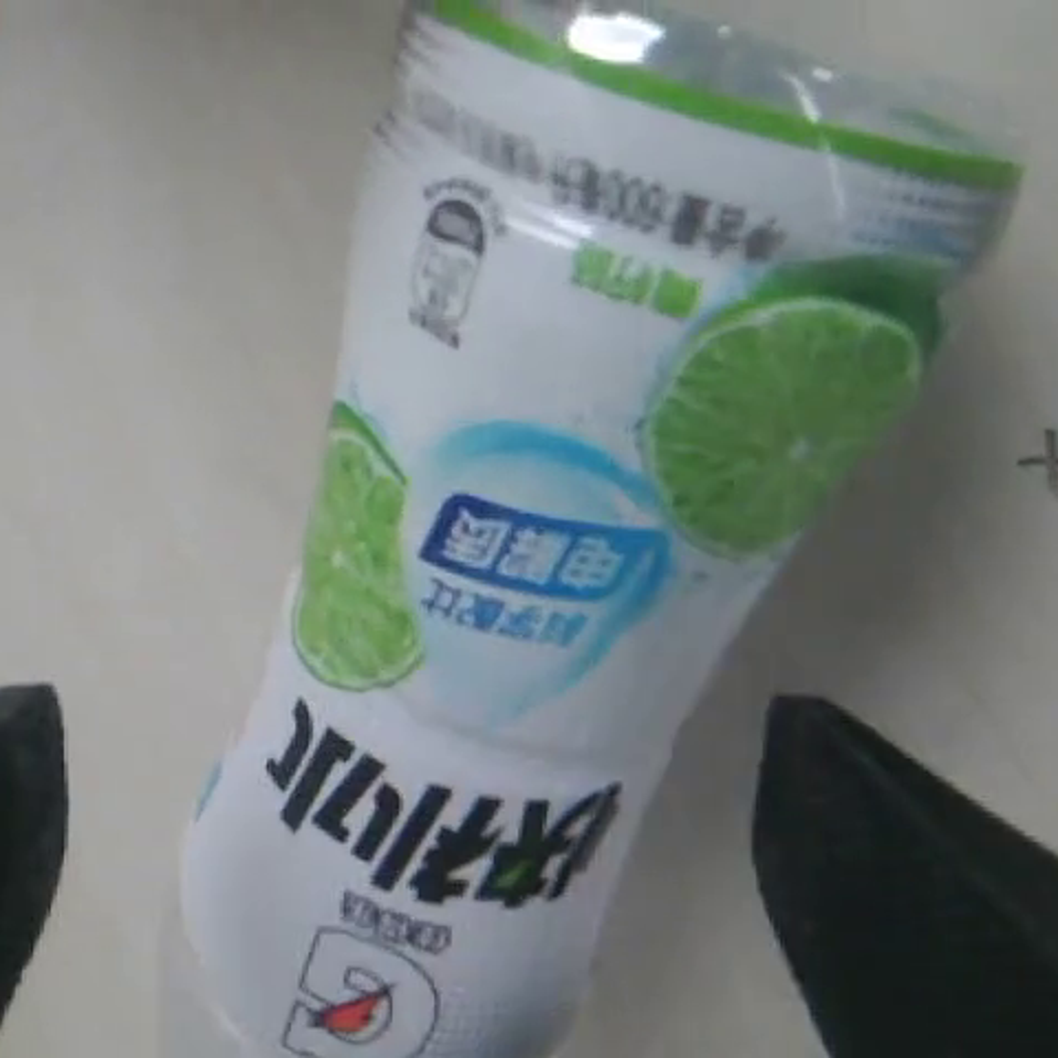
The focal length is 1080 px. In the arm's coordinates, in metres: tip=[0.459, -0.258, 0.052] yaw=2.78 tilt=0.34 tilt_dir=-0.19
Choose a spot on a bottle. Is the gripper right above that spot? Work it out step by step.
Bottle: pixel (549, 554)
Spot straight below the gripper: (457, 710)
Gap right in the image ≈ 0.010 m
Gap up in the image ≈ 0.023 m
Image right, in the arm's axes = (cos(yaw), sin(yaw)) = (cos(2.78), sin(2.78)) = (-0.935, 0.354)
Image up, in the arm's axes = (-sin(yaw), cos(yaw)) = (-0.354, -0.935)
Move = gap right × image right + gap up × image up = 0.010 × (-0.935, 0.354) + 0.023 × (-0.354, -0.935) = (-0.017, -0.018) m
Target = tip + move = (0.459, -0.258) + (-0.017, -0.018) = (0.442, -0.276) m
Length of the move = √((-0.017)² + (-0.018)²) = 0.025 m
Lined up (within 0.02 m)? 0.025 ≥ 0.02, so no
